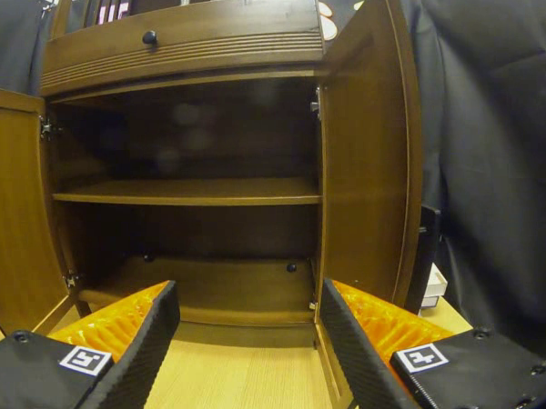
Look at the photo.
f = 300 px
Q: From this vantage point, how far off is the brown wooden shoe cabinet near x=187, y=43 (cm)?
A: It's 39.9 cm away.
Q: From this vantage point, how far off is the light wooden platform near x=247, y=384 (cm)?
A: It's 45.9 cm away.
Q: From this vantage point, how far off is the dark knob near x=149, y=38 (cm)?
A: It's 38.0 cm away.
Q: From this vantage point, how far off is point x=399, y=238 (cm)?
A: It's 18.1 cm away.
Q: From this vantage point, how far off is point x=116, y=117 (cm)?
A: It's 73.6 cm away.
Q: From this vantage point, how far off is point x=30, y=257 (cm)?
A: It's 42.1 cm away.
